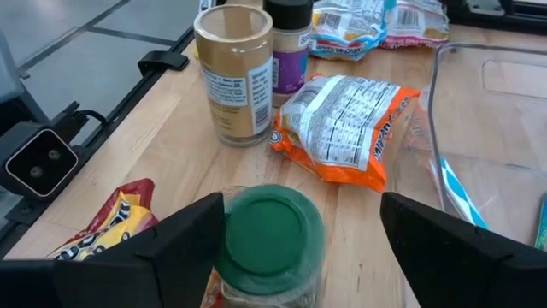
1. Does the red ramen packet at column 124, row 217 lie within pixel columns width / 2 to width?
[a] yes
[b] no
b
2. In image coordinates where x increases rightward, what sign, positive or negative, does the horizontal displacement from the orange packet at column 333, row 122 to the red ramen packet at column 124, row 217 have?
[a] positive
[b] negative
b
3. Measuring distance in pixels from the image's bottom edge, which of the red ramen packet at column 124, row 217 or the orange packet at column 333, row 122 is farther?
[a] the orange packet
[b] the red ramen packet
a
